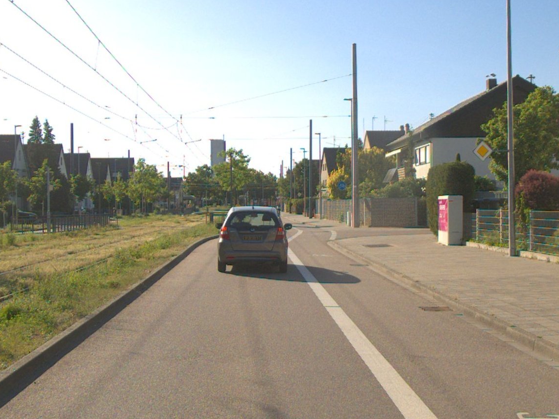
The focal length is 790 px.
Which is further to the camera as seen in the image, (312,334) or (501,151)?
(501,151)

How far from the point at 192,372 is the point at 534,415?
316 centimetres

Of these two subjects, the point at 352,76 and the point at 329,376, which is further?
the point at 352,76

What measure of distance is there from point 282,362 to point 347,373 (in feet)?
2.60

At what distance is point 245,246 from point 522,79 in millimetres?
42097

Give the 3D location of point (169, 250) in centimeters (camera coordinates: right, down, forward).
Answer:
(-360, 129, 2592)

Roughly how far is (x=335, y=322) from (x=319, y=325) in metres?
0.45

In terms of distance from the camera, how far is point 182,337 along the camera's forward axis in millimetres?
9605

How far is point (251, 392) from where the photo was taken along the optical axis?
690cm

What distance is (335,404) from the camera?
6.54 m

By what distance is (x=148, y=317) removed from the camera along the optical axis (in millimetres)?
11367

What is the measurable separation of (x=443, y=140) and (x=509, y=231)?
109ft

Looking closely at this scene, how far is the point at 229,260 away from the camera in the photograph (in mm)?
17904

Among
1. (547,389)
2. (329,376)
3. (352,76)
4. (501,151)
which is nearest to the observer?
(547,389)

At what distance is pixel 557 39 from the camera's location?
32.5 meters

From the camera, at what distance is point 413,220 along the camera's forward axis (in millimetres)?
51255

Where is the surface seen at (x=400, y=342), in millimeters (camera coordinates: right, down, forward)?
(1444, 1520, 9485)

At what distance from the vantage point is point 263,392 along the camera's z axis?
6.93 metres

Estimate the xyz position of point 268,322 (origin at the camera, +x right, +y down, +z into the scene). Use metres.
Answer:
(-0.16, 1.49, 10.97)

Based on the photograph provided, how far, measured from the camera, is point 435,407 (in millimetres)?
6355

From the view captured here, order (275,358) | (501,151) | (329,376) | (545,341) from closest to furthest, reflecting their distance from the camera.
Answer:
(329,376), (275,358), (545,341), (501,151)

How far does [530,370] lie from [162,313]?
18.8 ft

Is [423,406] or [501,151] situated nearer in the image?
[423,406]
